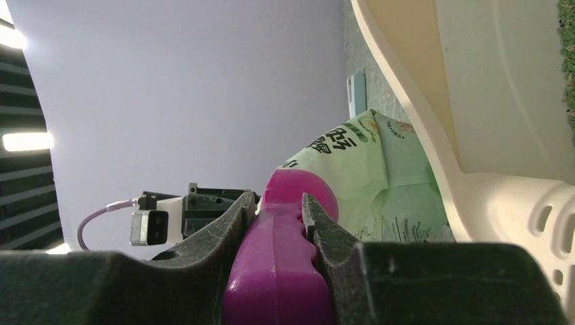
pixel column 51, row 183 or pixel column 59, row 18 farther away: pixel column 51, row 183
pixel column 271, row 170 vs pixel column 203, row 294 nearer: pixel column 203, row 294
viewer distance to pixel column 207, row 25 (inches): 30.9
straight-line distance pixel column 207, row 25 to pixel column 271, row 170 (inches): 17.1
